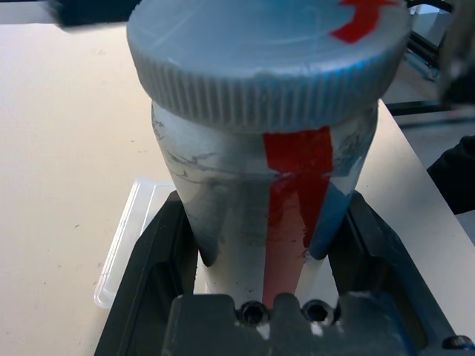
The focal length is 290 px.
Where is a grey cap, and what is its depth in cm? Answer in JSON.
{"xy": [240, 66], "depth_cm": 4.9}
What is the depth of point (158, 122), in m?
0.067
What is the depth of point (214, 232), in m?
0.082
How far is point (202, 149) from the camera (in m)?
0.061
